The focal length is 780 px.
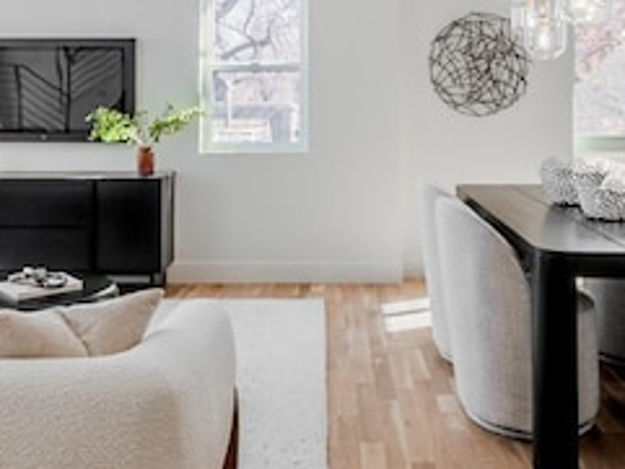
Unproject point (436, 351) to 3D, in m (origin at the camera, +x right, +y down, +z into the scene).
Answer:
(0.61, 0.55, 3.89)

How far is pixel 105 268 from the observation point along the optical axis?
5.16 meters

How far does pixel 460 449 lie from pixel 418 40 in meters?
3.34

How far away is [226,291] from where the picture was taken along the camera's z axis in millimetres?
5268

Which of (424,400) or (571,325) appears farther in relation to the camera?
(424,400)

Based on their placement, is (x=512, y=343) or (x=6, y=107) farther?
(x=6, y=107)

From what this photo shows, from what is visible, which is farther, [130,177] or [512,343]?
[130,177]

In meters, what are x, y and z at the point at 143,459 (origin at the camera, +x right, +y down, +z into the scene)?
(-0.32, 0.43, 1.61)

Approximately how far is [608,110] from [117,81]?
11.5 feet

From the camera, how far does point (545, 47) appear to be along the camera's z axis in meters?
3.50

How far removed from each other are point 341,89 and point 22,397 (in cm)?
407

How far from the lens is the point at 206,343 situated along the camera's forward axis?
1.98 meters

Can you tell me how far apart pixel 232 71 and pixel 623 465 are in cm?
376

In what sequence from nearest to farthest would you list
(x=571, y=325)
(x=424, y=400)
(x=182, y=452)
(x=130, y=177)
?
1. (x=182, y=452)
2. (x=571, y=325)
3. (x=424, y=400)
4. (x=130, y=177)

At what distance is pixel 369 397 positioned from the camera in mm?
3318

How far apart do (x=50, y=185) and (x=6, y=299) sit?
2.09m

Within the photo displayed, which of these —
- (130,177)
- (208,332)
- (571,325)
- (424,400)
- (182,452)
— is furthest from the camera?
(130,177)

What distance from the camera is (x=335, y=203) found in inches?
215

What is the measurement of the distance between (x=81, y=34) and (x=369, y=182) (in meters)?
2.27

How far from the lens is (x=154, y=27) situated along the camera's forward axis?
17.8 ft

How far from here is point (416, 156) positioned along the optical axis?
18.1 feet

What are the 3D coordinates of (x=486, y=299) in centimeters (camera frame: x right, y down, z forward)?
(62, 22, 278)

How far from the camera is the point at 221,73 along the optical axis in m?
5.48
